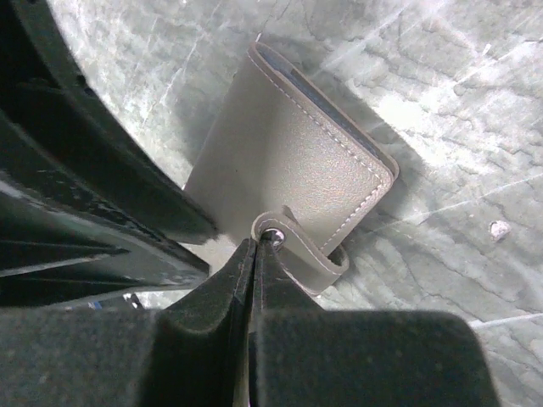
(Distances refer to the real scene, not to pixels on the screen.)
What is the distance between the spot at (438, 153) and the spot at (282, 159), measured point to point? It's about 2.1 in.
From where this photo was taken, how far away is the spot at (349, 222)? I'd say 5.1 in.
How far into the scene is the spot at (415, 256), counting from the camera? That's 5.2 in.
